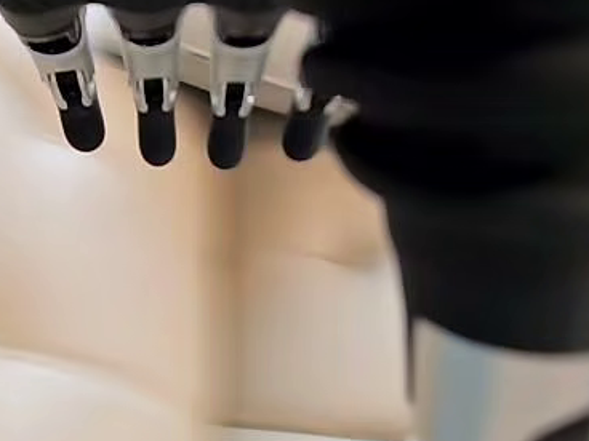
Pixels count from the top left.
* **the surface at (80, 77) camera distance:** 15.8 cm.
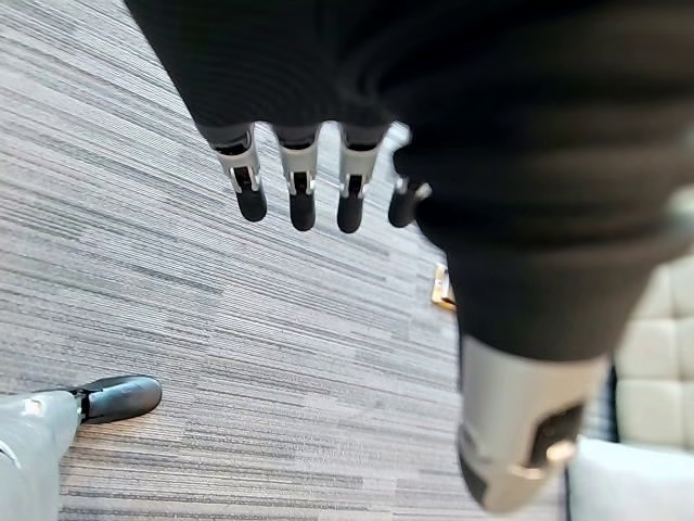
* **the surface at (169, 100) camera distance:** 66.3 cm.
